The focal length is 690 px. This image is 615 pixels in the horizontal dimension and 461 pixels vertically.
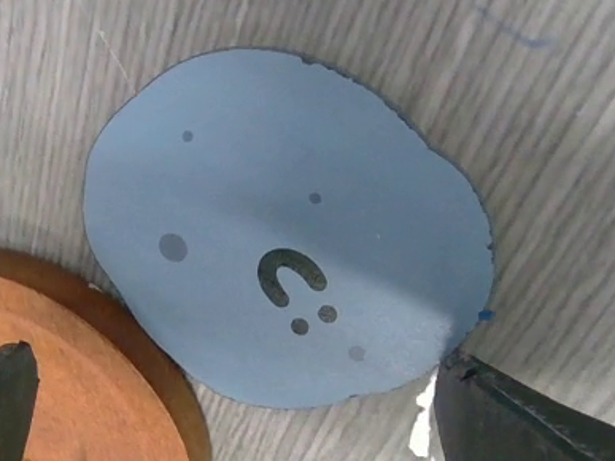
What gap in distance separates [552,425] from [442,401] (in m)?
0.05

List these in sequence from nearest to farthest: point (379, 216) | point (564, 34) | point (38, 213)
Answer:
point (564, 34) < point (379, 216) < point (38, 213)

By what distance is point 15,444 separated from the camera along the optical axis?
0.430 ft

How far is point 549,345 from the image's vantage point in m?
0.14

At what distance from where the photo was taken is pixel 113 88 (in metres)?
0.14

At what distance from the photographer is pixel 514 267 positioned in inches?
5.48

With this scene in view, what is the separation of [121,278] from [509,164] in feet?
0.30

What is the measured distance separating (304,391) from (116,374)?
0.149 ft

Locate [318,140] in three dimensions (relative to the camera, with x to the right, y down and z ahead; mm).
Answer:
(2, -18, 139)

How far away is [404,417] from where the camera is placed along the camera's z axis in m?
0.16

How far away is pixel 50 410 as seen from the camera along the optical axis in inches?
7.02

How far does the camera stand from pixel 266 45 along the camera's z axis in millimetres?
133

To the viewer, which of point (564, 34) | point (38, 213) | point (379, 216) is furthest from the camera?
point (38, 213)

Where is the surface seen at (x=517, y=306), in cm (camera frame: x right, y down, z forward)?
(4.2, 1.6, 14.2)

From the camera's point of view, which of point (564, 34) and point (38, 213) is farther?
point (38, 213)

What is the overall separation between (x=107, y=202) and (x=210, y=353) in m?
0.04

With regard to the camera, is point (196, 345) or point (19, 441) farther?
point (196, 345)

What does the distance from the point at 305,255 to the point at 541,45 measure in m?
0.06

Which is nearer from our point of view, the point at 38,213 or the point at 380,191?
the point at 380,191

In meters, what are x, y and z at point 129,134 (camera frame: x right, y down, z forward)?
(-0.039, -0.021, 0.148)

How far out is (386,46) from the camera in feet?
0.42

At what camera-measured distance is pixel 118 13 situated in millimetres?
138

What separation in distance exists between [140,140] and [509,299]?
84 mm
